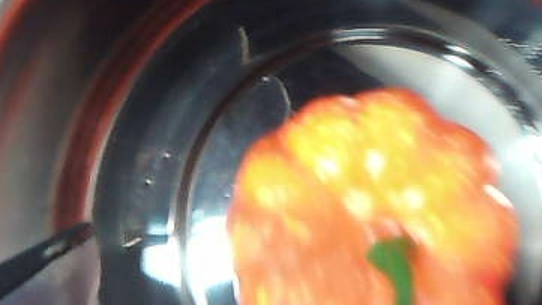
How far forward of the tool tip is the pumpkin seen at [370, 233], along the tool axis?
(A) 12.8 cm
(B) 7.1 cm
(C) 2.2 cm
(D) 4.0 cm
(C)
